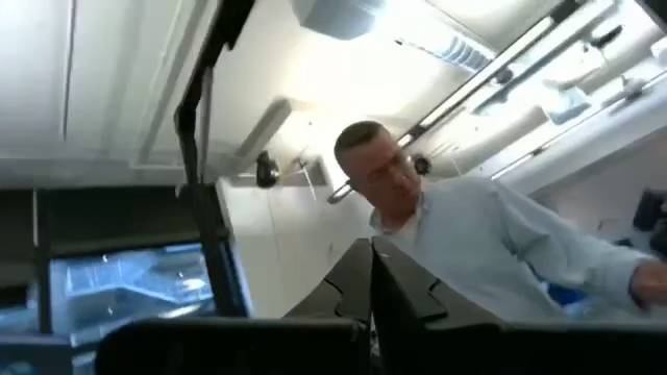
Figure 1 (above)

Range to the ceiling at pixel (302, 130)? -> 2.5 m
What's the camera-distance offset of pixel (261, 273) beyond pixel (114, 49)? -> 1.0 m
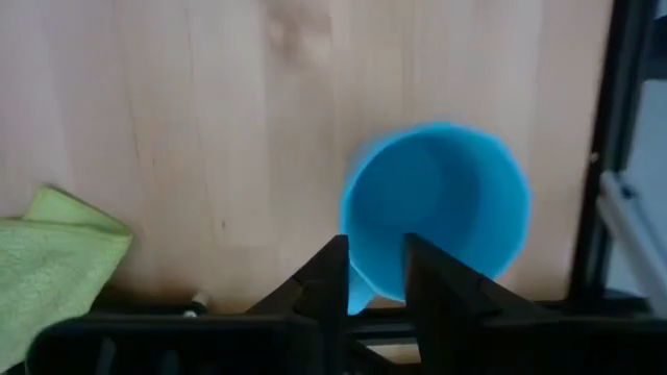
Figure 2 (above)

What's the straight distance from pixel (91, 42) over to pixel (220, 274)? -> 0.2 m
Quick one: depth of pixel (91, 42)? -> 0.2 m
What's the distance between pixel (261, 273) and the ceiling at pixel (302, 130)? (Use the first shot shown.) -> 1.1 m
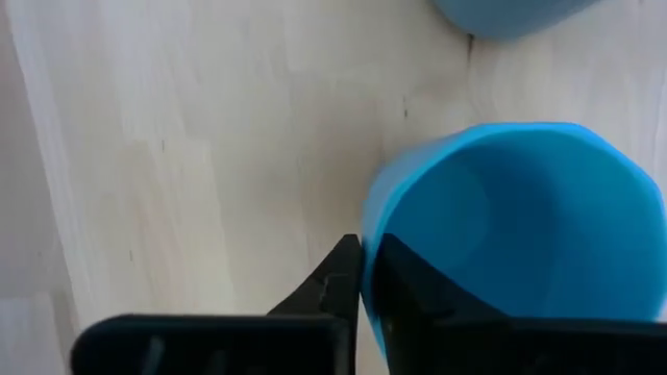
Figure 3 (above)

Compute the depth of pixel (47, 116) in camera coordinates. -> 0.2 m
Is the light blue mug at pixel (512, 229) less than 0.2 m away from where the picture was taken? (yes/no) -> yes
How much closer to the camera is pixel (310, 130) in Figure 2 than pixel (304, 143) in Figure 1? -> 2.4 m
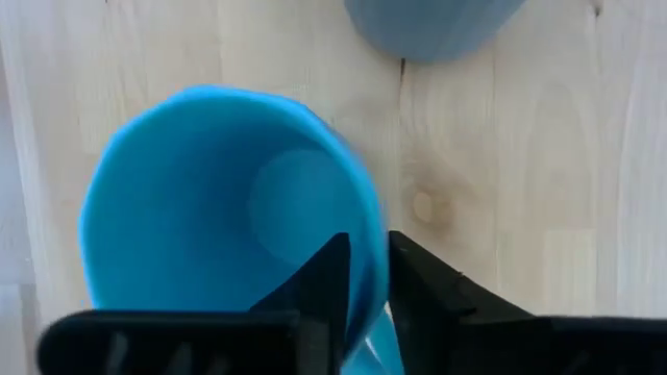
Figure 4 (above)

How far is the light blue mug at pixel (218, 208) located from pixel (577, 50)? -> 0.2 m
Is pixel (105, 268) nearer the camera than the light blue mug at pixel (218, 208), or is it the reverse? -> pixel (105, 268)
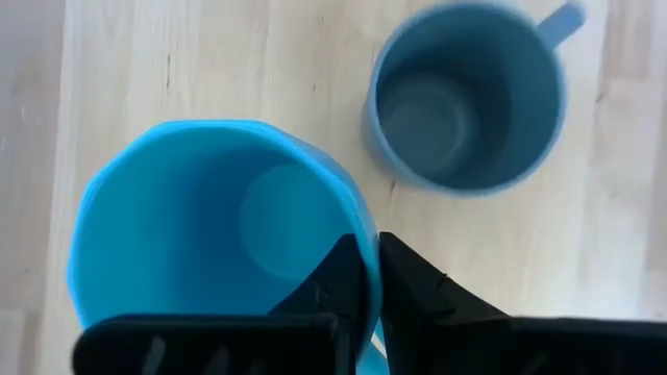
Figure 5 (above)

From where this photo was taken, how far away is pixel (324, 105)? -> 0.2 m
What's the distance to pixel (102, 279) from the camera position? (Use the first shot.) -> 2.0 m
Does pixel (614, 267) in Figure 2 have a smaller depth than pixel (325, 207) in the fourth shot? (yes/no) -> no
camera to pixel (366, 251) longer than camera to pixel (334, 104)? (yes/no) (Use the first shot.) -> no
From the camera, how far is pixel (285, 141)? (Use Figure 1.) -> 2.5 m
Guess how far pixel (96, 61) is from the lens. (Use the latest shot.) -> 0.2 m
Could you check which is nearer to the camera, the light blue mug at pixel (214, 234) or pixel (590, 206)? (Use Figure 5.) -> the light blue mug at pixel (214, 234)
